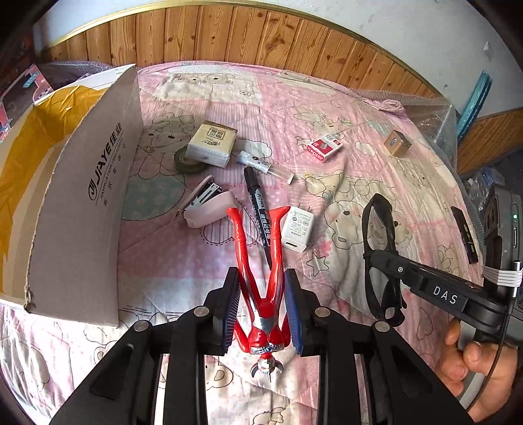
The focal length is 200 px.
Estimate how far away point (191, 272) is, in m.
0.18
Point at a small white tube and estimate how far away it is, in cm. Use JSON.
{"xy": [261, 163], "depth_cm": 26.4}
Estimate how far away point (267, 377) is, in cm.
14.4
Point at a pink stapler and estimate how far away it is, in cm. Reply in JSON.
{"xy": [206, 206], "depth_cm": 20.2}
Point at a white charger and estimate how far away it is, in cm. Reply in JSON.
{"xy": [297, 229], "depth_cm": 21.4}
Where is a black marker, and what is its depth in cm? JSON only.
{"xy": [258, 209], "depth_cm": 22.5}
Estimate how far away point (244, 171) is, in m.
0.26
